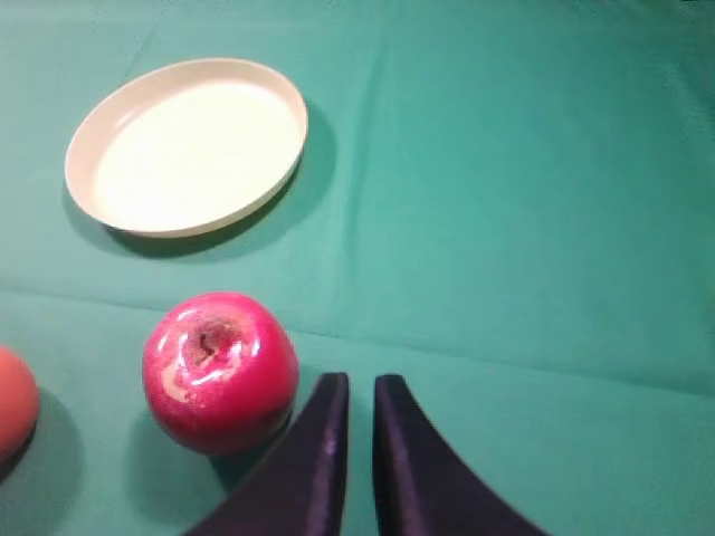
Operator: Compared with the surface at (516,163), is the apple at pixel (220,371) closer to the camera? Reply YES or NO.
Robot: YES
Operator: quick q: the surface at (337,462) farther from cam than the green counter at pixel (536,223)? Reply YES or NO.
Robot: NO
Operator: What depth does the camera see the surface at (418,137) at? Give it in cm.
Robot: about 42.2 centimetres
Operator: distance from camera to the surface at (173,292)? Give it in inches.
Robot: about 14.5 inches
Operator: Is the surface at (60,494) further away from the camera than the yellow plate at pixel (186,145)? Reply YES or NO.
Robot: NO
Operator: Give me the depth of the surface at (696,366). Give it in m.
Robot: about 0.302 metres
